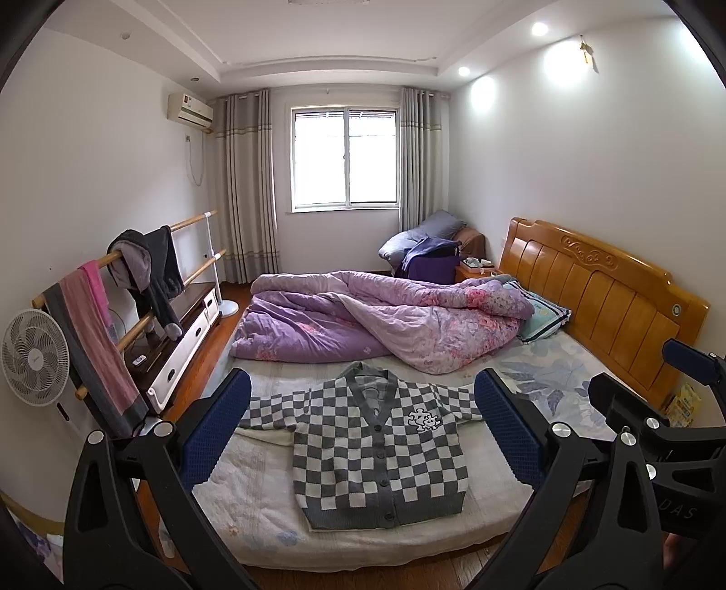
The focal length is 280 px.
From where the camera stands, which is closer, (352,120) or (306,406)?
(306,406)

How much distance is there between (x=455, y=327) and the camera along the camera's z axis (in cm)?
124.8

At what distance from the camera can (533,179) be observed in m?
1.70

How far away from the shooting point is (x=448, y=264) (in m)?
2.51

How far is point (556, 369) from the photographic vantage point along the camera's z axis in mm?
1083

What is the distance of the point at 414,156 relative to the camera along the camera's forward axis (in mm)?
2979

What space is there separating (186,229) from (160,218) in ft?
1.28

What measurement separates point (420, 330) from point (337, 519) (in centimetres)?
87.6

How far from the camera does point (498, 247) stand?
2327 mm

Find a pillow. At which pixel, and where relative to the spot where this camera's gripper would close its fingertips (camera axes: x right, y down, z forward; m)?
[545, 318], offset (1.057, 0.093, 1.219)

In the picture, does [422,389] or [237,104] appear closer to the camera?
[422,389]

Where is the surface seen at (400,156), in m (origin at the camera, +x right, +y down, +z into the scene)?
(0.470, -1.631, 2.970)

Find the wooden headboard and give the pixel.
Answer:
[604,291]

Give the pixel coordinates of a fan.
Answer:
(34, 359)

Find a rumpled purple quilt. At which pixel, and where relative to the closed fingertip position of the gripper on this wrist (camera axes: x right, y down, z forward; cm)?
[377,318], offset (7.7, 6.8, 116.0)

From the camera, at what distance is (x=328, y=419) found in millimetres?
848

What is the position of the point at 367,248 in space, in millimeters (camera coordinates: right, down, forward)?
(86, -579, 3403)

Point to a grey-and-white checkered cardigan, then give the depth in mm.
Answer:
(377,449), 750 mm

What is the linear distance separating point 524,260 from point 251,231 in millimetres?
2849

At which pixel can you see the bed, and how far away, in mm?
(536, 386), 1010 mm

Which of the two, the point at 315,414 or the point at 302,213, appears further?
the point at 302,213

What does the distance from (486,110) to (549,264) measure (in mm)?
1719

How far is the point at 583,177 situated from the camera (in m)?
1.20
